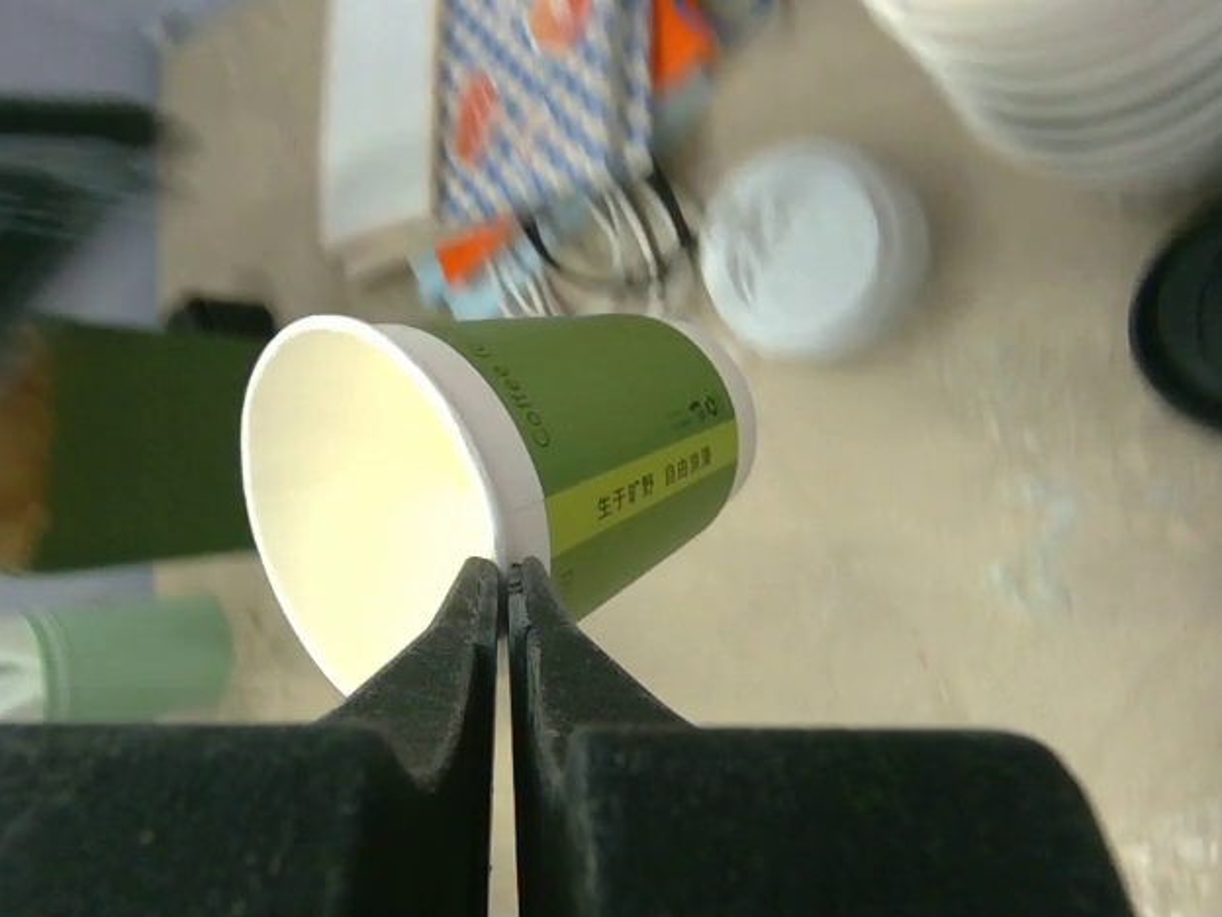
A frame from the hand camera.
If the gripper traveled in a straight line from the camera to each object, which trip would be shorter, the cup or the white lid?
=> the cup
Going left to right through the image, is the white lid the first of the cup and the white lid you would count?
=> no
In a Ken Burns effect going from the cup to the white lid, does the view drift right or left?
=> right
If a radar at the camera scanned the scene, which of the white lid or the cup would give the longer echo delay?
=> the white lid
